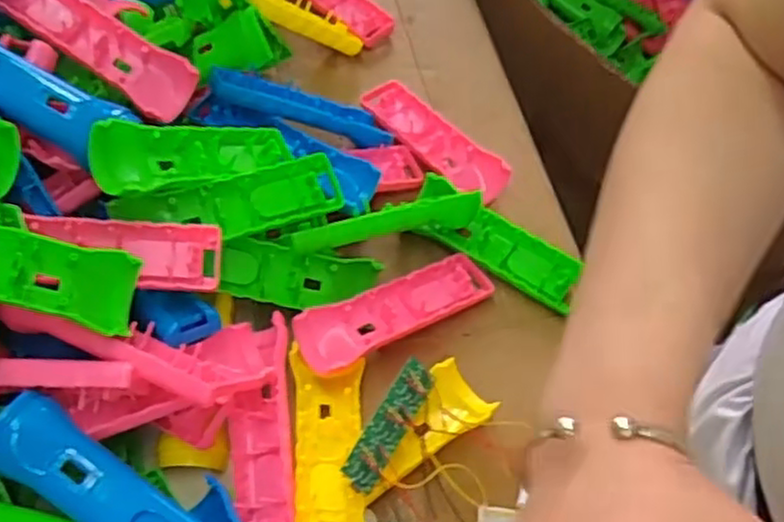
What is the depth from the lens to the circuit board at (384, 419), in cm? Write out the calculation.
Edges: (424, 365), (353, 488)
Real size parallel to the image plane ~ 9.3 cm
Size in pixels = sqrt((424 - 353)**2 + (488 - 365)**2) = 142 px
Focal length ~ 740 px
Depth = focal length * real size / size in pixels = 740 * 9.3 / 142 = 48.5 cm
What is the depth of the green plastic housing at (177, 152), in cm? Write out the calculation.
Edges: (87, 157), (291, 157)
Real size parallel to the image plane ~ 14.0 cm
Size in pixels = 291 - 87 = 204 px
Depth = focal length * real size / size in pixels = 740 * 14.0 / 204 = 50.8 cm
